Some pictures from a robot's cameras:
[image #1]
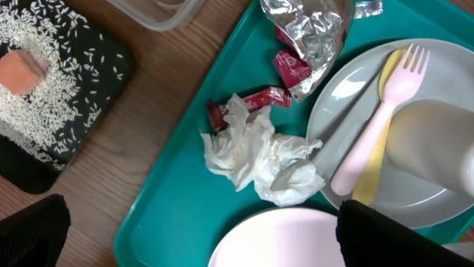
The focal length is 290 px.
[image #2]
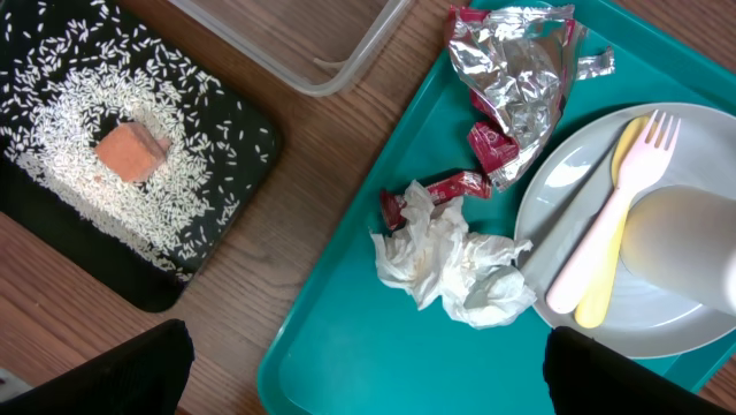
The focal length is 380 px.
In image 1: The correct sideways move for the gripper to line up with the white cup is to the right.
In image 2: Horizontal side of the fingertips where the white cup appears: right
